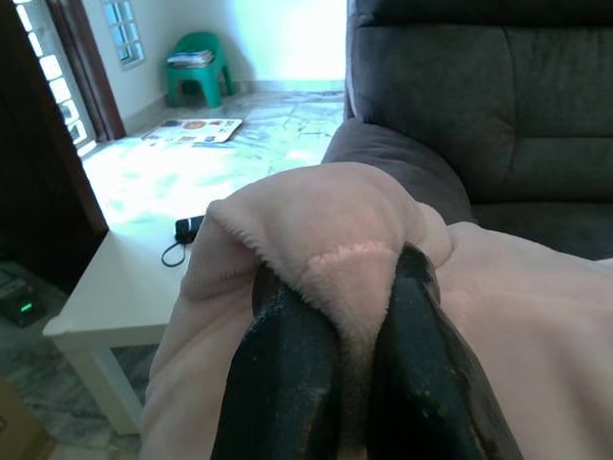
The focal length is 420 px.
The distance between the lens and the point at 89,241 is 99.4 centimeters.
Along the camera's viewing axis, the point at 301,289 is 6.3 centimeters out.
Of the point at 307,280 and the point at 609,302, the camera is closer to the point at 307,280.
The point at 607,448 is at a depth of 7.8 centimeters.
